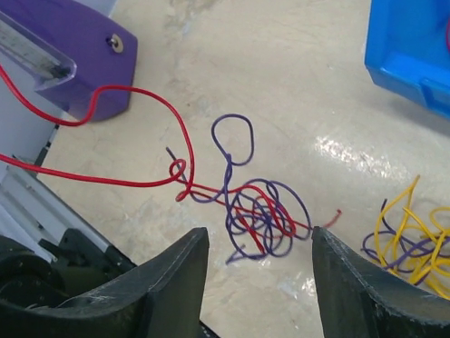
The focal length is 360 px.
The distance from the gripper fingertips to the purple block at column 46, row 43 is what? (Unit: mm) No need to be exact. Reply in plain English.
I'd put it at 338 millimetres.
